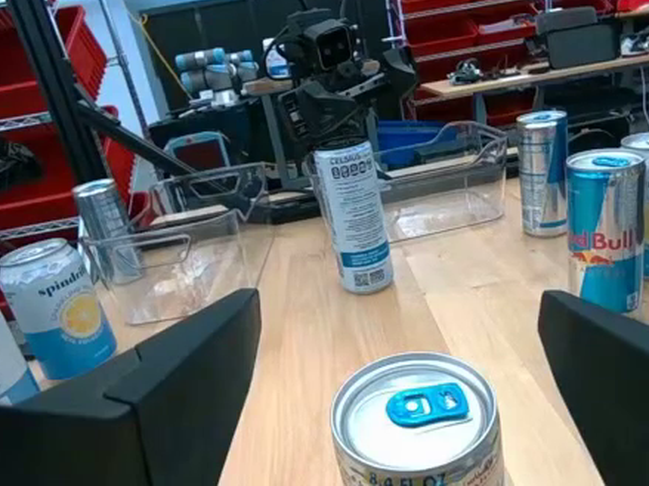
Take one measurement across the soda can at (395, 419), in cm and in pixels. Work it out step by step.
True size: about 6.4 cm
Endpoints: (331, 419), (498, 419)
Size in the image = 498 - 331 = 167 px
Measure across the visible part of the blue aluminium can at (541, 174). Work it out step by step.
True size: about 14.2 cm
Endpoints: (541, 111), (541, 237)
Size in the image = 237 - 111 = 126 px
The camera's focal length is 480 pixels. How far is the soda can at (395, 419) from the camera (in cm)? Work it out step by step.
Distance = focal length * true size / size in the image = 480 * 6.4 / 167 = 18.4 cm
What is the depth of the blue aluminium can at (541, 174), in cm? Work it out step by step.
Distance = focal length * true size / size in the image = 480 * 14.2 / 126 = 54.1 cm
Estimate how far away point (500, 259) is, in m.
0.523
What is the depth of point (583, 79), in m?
3.351
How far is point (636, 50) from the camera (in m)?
2.973
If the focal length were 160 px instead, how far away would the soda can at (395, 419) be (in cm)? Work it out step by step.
Distance = focal length * true size / size in the image = 160 * 6.4 / 167 = 6.1 cm
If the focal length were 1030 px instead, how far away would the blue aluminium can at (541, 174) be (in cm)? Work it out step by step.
Distance = focal length * true size / size in the image = 1030 * 14.2 / 126 = 116.1 cm
